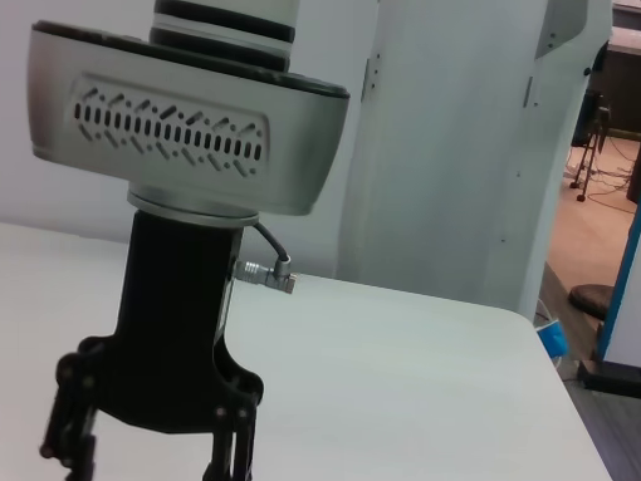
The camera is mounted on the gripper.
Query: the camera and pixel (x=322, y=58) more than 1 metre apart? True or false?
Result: False
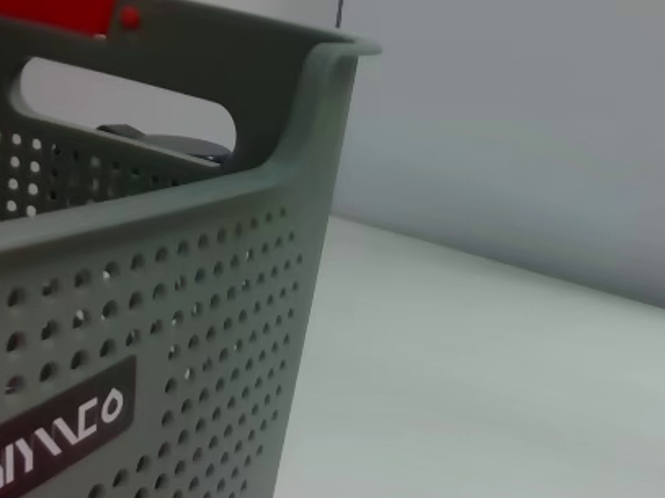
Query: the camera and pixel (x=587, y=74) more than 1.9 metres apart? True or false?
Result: False
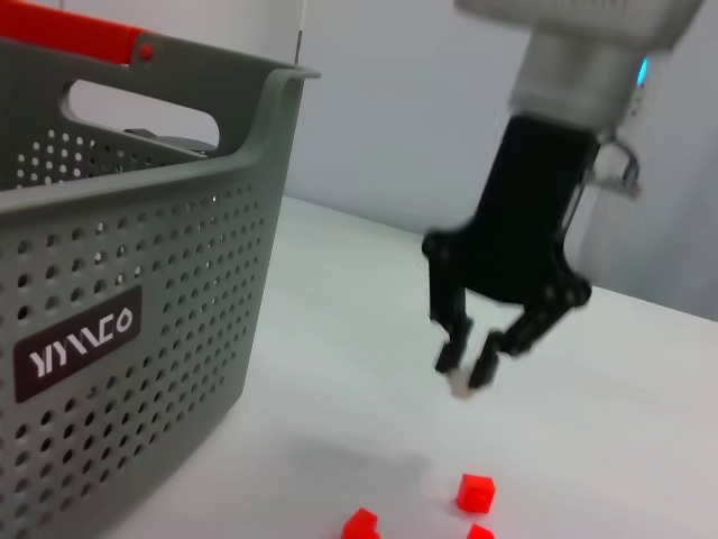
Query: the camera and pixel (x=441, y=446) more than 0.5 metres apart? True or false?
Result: False
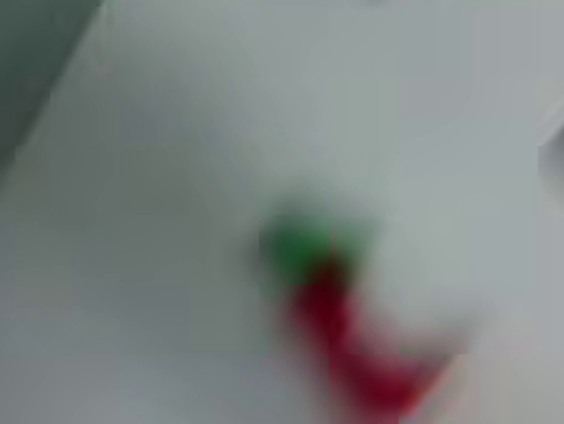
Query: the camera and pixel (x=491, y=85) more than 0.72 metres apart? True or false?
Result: False
